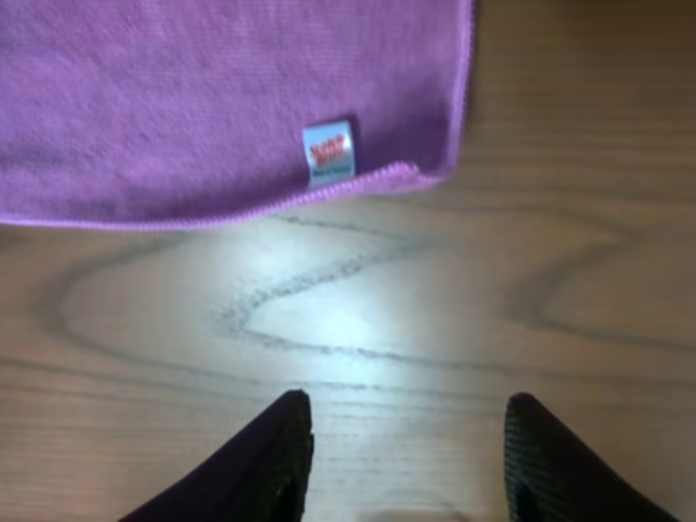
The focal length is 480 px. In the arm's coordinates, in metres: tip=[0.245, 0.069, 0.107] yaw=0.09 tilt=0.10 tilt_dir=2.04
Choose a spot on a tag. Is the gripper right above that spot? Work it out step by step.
Tag: pixel (327, 138)
Going straight down, the gripper lands at: (417, 244)
Offset right in the picture ≈ -0.036 m
Offset up in the picture ≈ 0.044 m
Picture right, in the arm's axes = (cos(yaw), sin(yaw)) = (cos(0.09), sin(0.09)) = (0.996, 0.090)
Picture up, in the arm's axes = (-sin(yaw), cos(yaw)) = (-0.090, 0.996)
Move = offset right × picture right + offset up × picture up = -0.036 × (0.996, 0.090) + 0.044 × (-0.090, 0.996) = (-0.040, 0.041) m
Target = tip + move = (0.245, 0.069) + (-0.040, 0.041) = (0.205, 0.110) m
Length of the move = √((-0.040)² + 0.041²) = 0.057 m
Lined up (within 0.02 m)? 0.057 ≥ 0.02, so no
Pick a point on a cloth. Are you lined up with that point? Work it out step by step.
Cloth: pixel (134, 100)
Going straight down, the gripper lands at: (417, 244)
Offset right in the picture ≈ -0.115 m
Offset up in the picture ≈ 0.059 m
Picture right, in the arm's axes = (cos(yaw), sin(yaw)) = (cos(0.09), sin(0.09)) = (0.996, 0.090)
Picture up, in the arm's axes = (-sin(yaw), cos(yaw)) = (-0.090, 0.996)
Move = offset right × picture right + offset up × picture up = -0.115 × (0.996, 0.090) + 0.059 × (-0.090, 0.996) = (-0.120, 0.048) m
Target = tip + move = (0.245, 0.069) + (-0.120, 0.048) = (0.125, 0.117) m
Length of the move = √((-0.120)² + 0.048²) = 0.129 m
Lined up (within 0.02 m)? 0.129 ≥ 0.02, so no
